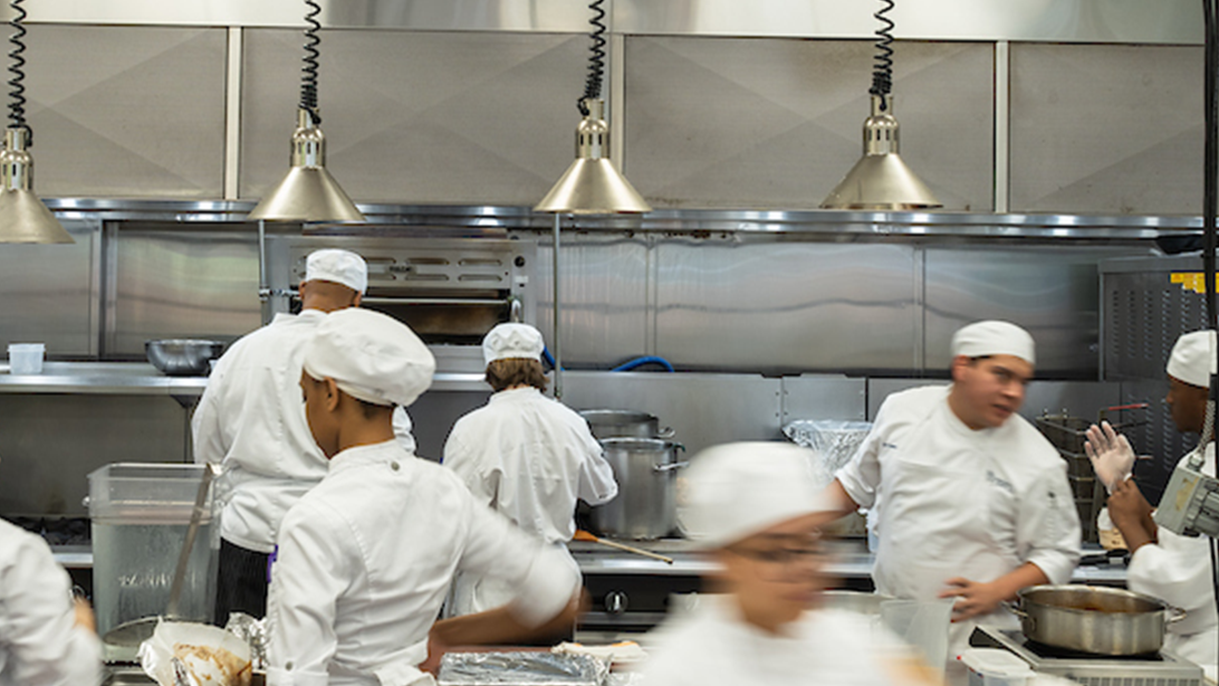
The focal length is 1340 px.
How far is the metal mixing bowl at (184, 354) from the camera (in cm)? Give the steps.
Endpoints: (144, 349), (224, 349)
True span ~ 30.3 cm
Span in pixels = 224 - 144 = 80 px
Depth = focal length * true span / span in pixels = 1340 * 30.3 / 80 = 507.5 cm
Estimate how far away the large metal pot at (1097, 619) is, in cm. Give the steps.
Endpoints: (1010, 607), (1166, 618)
True span ~ 31.9 cm
Span in pixels = sqrt((1166 - 1010)**2 + (618 - 607)**2) = 156 px
Depth = focal length * true span / span in pixels = 1340 * 31.9 / 156 = 274.0 cm
